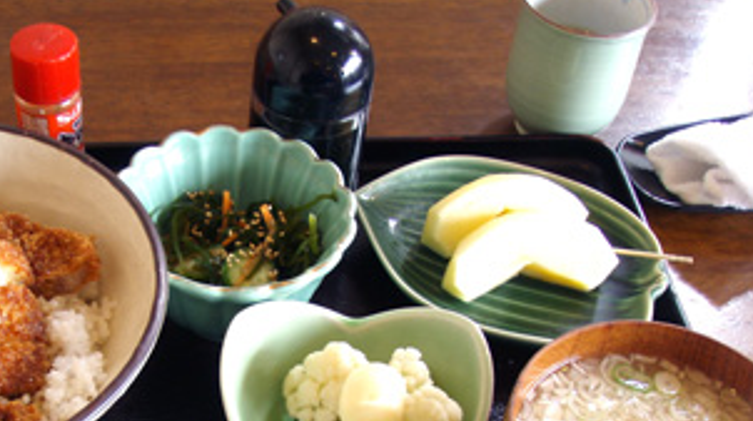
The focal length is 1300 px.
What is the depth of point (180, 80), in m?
0.67
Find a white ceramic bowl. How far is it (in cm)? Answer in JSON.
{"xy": [377, 340], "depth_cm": 51.7}
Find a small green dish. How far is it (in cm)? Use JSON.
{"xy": [522, 292], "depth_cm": 56.8}
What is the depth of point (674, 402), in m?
0.48
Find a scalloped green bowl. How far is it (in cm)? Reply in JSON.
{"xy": [245, 183], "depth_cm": 57.7}
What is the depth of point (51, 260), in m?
0.52
